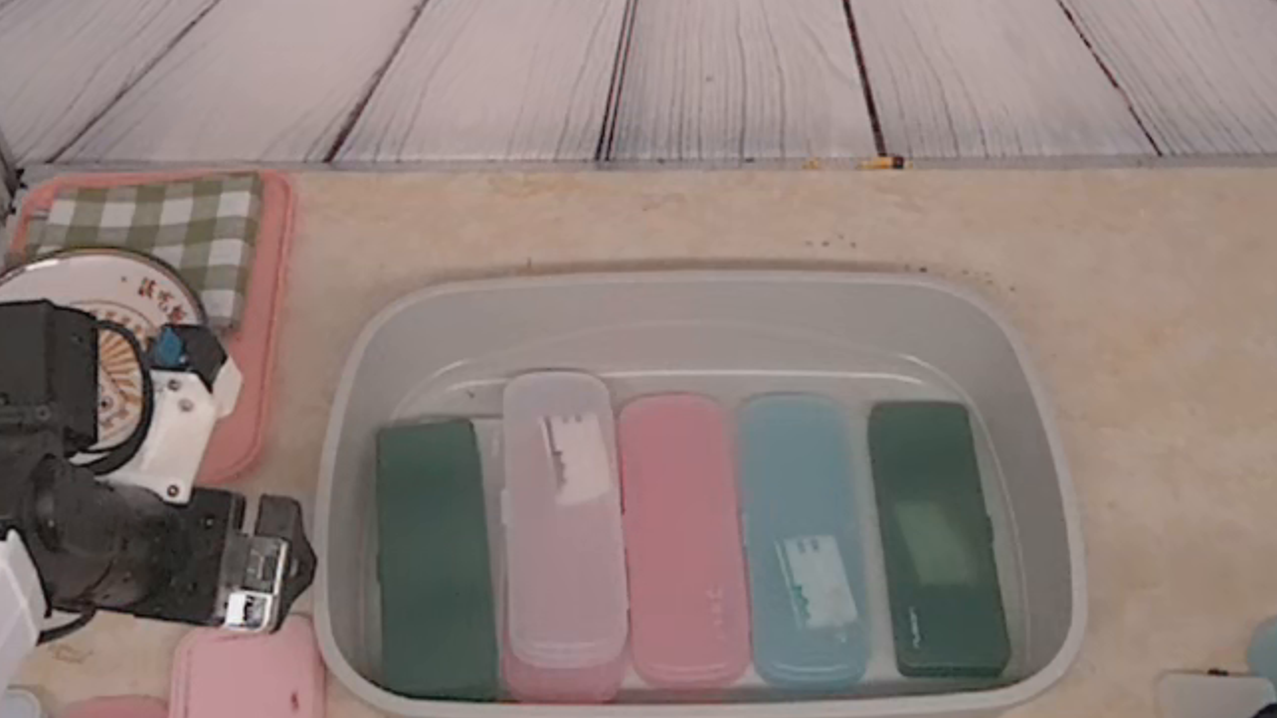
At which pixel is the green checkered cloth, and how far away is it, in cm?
(207, 231), 117.5 cm
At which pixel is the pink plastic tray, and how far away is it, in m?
(275, 199), 1.208 m
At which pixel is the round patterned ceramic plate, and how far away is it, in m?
(122, 295), 1.121 m
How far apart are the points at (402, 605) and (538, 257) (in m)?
0.337
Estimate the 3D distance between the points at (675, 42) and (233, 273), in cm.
38.5
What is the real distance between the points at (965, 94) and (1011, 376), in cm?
31.2
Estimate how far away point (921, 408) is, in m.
1.060
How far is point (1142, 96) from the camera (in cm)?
122.9
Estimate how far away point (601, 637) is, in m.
0.932
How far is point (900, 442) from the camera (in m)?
1.049
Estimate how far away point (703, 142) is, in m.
1.257
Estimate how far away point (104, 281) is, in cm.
112.5
